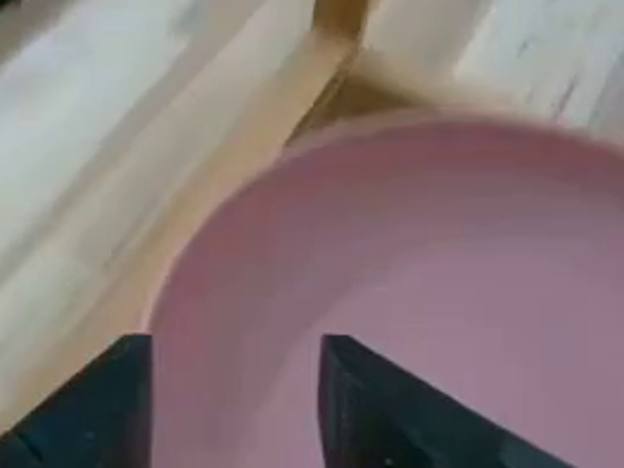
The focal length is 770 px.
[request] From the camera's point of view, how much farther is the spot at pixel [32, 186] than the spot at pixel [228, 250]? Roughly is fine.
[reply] 5 cm.
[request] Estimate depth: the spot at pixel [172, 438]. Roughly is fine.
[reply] 19 cm.
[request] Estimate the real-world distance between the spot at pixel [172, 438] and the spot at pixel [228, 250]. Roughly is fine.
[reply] 5 cm.
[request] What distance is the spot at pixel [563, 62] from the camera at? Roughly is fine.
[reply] 34 cm.
